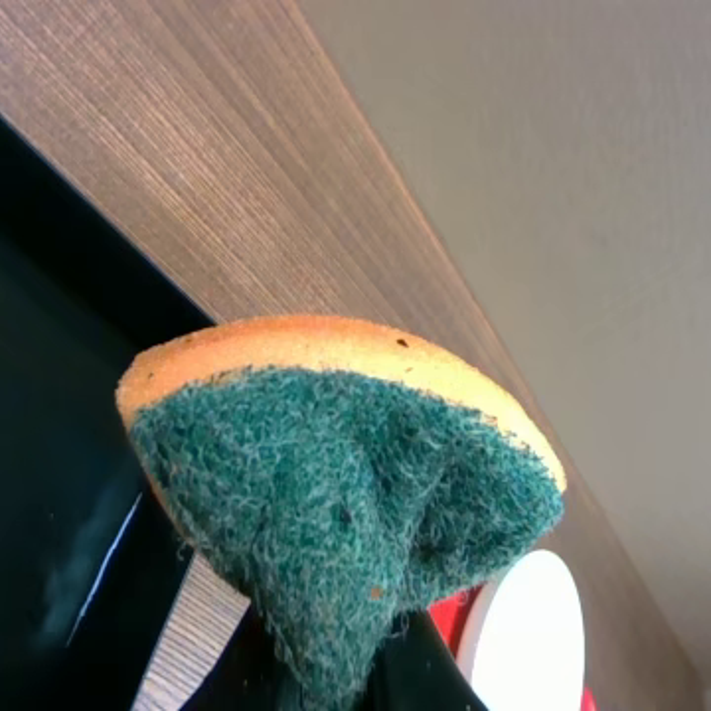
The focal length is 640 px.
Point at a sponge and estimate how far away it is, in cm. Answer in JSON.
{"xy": [354, 494], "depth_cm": 7.1}
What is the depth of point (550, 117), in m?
0.401
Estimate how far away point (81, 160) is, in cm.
26.1
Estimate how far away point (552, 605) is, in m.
0.513
